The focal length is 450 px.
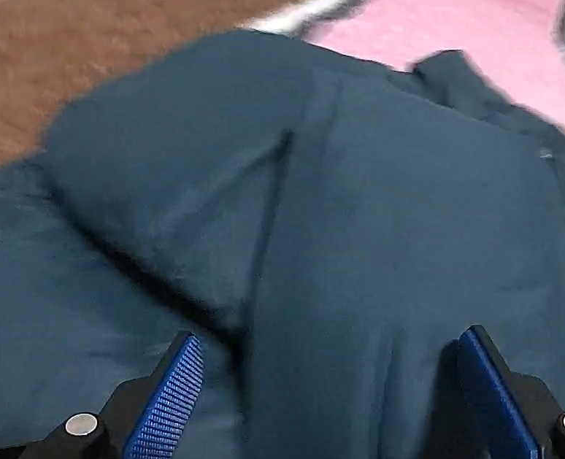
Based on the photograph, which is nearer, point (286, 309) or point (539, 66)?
point (286, 309)

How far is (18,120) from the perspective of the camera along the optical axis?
0.27 m

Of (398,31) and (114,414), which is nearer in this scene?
(114,414)

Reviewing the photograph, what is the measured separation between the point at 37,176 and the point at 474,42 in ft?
1.90

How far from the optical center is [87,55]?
334 mm

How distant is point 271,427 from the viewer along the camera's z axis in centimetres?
12.4

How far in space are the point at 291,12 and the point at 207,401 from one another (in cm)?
44.5

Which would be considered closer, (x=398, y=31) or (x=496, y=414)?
(x=496, y=414)

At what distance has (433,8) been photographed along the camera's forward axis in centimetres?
62.1

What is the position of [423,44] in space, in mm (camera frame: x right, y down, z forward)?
(164, -222, 480)

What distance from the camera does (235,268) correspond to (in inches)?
5.65

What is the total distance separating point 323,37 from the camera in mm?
423

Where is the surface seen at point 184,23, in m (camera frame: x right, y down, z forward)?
(-0.101, -0.201, 0.398)

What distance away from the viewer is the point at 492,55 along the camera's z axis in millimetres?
534

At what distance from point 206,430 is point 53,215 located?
115 millimetres

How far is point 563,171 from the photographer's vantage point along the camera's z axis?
11.31 inches

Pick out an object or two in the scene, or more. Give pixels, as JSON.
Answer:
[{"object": "folded-over sleeve", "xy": [336, 330]}]

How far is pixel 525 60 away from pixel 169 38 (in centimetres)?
52.0
